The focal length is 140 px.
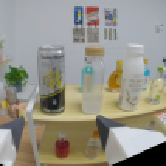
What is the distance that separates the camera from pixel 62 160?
346mm

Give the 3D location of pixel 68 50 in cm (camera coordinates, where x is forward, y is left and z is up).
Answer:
(202.4, 20.8, 49.5)

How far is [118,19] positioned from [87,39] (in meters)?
0.611

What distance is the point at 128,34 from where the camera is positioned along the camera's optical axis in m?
2.043

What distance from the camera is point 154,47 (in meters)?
2.180

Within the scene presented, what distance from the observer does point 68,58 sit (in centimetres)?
206.7

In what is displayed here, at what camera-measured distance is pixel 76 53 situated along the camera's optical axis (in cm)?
205.4

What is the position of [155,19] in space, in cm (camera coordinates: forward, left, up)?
(200.8, -139.3, 103.7)

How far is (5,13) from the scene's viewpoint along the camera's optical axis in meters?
1.404

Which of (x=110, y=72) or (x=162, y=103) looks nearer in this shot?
(x=162, y=103)

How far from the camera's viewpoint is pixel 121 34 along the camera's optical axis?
2030mm

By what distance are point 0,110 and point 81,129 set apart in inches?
21.27

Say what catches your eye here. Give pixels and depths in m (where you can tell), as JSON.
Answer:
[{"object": "amber bottle", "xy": [115, 76], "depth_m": 0.397}, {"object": "pale cap", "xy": [95, 51], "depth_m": 0.251}, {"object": "small red bottle", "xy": [62, 146], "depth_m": 0.334}, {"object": "green label", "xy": [157, 97], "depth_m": 0.310}, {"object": "pale yellow wooden counter", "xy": [117, 106], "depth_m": 0.332}, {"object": "small clear bottle", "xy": [92, 145]}]

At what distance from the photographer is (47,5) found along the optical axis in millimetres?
1739

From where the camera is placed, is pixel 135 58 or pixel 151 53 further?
pixel 151 53

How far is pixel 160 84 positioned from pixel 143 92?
0.101m

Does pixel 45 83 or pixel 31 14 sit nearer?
pixel 45 83

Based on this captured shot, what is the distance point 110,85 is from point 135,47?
171 millimetres
